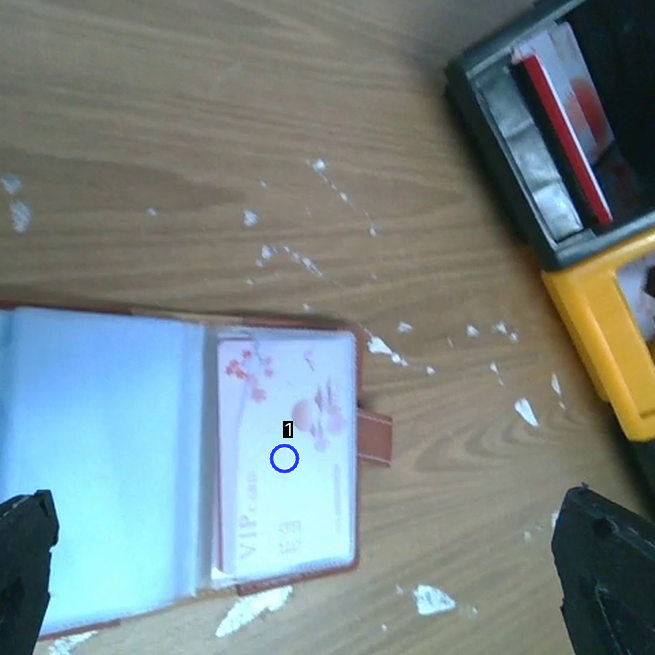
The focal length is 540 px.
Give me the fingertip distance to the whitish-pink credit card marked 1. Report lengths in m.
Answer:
Something like 0.110m.
